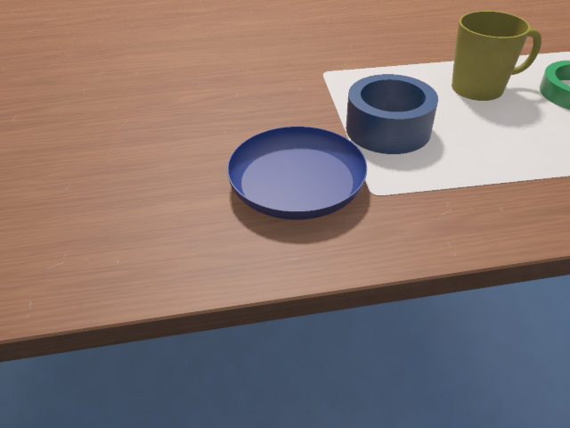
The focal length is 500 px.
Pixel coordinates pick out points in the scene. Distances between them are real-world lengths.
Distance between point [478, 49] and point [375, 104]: 0.142 m
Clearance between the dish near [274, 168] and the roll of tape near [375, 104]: 0.027 m
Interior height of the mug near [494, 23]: 0.088 m
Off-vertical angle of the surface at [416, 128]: 0°
